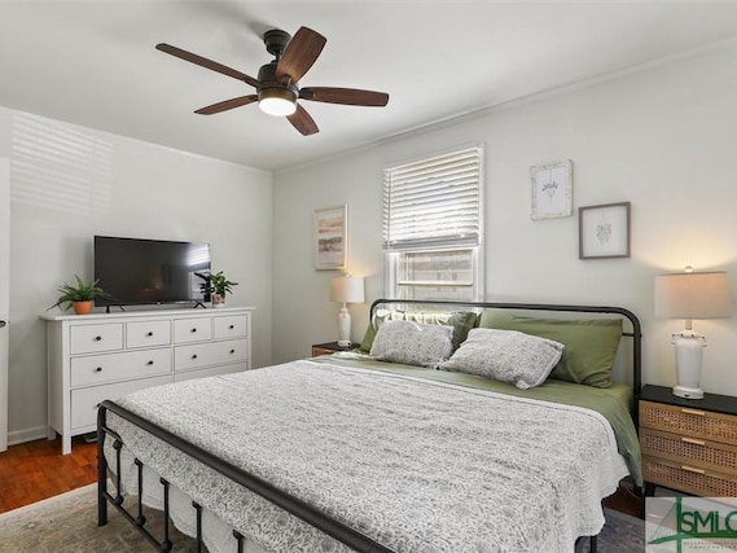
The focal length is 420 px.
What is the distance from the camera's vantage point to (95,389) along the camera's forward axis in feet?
10.6

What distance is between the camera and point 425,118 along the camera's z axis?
344 cm

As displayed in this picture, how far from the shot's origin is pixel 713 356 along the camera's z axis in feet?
7.81

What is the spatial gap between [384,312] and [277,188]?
2389 mm

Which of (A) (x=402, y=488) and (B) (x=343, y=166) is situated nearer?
(A) (x=402, y=488)

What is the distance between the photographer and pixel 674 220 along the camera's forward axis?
251 cm

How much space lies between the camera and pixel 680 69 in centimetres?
250

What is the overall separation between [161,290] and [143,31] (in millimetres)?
2308

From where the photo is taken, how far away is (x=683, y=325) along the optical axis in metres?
2.47

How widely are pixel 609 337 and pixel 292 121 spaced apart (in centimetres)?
230

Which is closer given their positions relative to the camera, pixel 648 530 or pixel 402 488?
pixel 402 488

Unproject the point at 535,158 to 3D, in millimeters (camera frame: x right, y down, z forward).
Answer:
(1207, -854, 3045)

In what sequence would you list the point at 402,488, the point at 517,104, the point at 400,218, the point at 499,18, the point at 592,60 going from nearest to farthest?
the point at 402,488 → the point at 499,18 → the point at 592,60 → the point at 517,104 → the point at 400,218

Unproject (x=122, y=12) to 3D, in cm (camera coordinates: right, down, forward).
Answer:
(-123, -132, 207)

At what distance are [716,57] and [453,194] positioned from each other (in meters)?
1.76

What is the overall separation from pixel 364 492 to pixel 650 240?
2.40m

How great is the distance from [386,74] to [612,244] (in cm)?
181

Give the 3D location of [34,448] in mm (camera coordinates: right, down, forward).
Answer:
(-2557, 1316, 3172)

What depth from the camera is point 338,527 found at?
986 millimetres

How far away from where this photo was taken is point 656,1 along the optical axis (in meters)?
2.02

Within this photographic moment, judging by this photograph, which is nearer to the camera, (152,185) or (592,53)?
(592,53)

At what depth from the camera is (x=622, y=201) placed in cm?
269

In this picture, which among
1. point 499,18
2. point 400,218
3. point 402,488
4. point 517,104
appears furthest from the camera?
point 400,218
